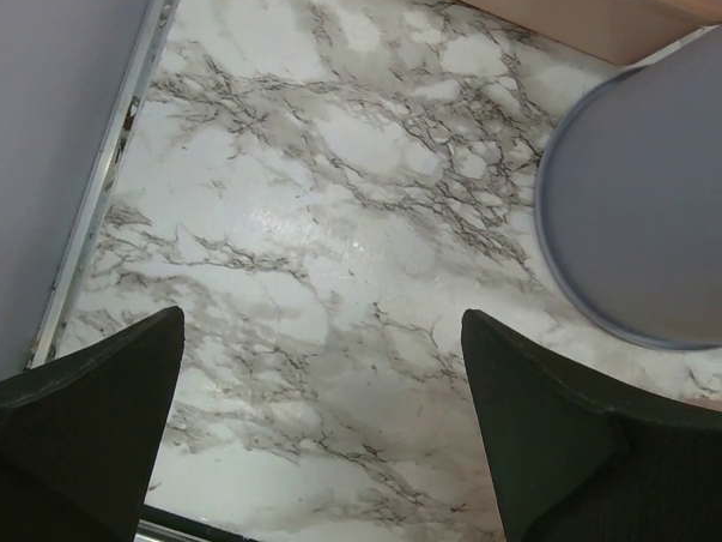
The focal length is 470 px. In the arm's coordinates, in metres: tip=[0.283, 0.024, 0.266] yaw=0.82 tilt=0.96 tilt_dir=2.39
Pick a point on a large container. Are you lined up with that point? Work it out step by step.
Large container: at (617, 13)
Spot straight below the gripper: (332, 307)
Error right in the image ≈ 0.213 m
Error up in the image ≈ 0.220 m
Image right, in the arm's axes = (cos(yaw), sin(yaw)) = (cos(0.82), sin(0.82)) = (0.682, 0.731)
Image up, in the arm's axes = (-sin(yaw), cos(yaw)) = (-0.731, 0.682)
Move = error right × image right + error up × image up = 0.213 × (0.682, 0.731) + 0.220 × (-0.731, 0.682) = (-0.016, 0.306) m
Goal = tip + move = (0.283, 0.024) + (-0.016, 0.306) = (0.267, 0.330) m
Length of the move = √((-0.016)² + 0.306²) = 0.306 m
Lined up (within 0.02 m)? 0.306 ≥ 0.02, so no
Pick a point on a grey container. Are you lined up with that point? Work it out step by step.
Grey container: at (630, 182)
Spot straight below the gripper: (332, 307)
Error right in the image ≈ 0.191 m
Error up in the image ≈ 0.081 m
Image right, in the arm's axes = (cos(yaw), sin(yaw)) = (cos(0.82), sin(0.82)) = (0.682, 0.731)
Image up, in the arm's axes = (-sin(yaw), cos(yaw)) = (-0.731, 0.682)
Move = error right × image right + error up × image up = 0.191 × (0.682, 0.731) + 0.081 × (-0.731, 0.682) = (0.071, 0.195) m
Goal = tip + move = (0.283, 0.024) + (0.071, 0.195) = (0.354, 0.219) m
Length of the move = √(0.071² + 0.195²) = 0.208 m
Lined up (within 0.02 m)? 0.208 ≥ 0.02, so no
